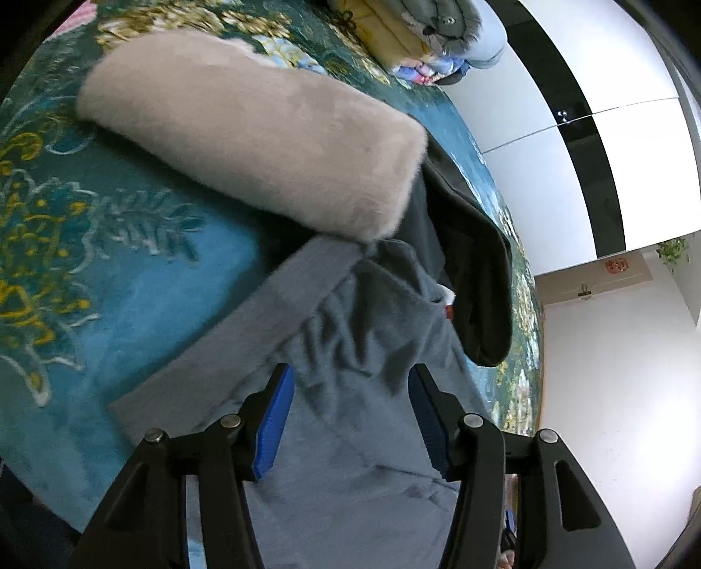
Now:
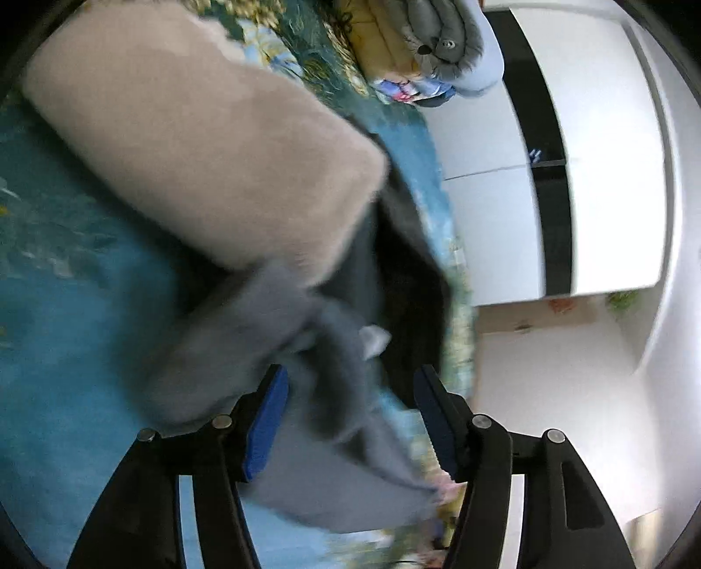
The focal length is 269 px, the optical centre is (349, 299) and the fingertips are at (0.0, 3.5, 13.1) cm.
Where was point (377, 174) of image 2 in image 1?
[420, 139]
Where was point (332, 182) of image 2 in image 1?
[386, 147]
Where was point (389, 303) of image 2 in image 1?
[452, 261]
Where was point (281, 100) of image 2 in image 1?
[326, 88]
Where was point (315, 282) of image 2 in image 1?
[389, 230]
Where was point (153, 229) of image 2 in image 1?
[237, 206]
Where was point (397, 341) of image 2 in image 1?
[465, 296]
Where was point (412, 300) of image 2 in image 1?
[473, 257]
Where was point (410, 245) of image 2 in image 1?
[462, 205]
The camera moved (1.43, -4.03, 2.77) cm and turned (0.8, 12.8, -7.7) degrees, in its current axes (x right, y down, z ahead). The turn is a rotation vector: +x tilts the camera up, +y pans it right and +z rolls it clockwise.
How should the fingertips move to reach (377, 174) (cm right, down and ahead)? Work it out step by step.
Same point in image 1: (420, 139)
Lens distortion: too large to triangulate
Estimated depth ≈ 21.2 cm
Right of the camera ≈ 2.3 cm
Down from the camera ≈ -10.6 cm
From the fingertips = (right, down, depth) − fingertips = (2.3, -10.6, 21.2) − (0.0, 3.5, 13.1) = (2.3, -14.1, 8.1) cm
Is that point where the fingertips would close? no
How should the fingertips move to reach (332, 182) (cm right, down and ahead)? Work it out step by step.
Same point in image 1: (386, 147)
Lens distortion: too large to triangulate
Estimated depth ≈ 17.3 cm
Right of the camera ≈ -1.2 cm
Down from the camera ≈ -8.0 cm
From the fingertips = (right, down, depth) − fingertips = (-1.2, -8.0, 17.3) − (0.0, 3.5, 13.1) = (-1.2, -11.5, 4.2) cm
Is that point where the fingertips would close? no
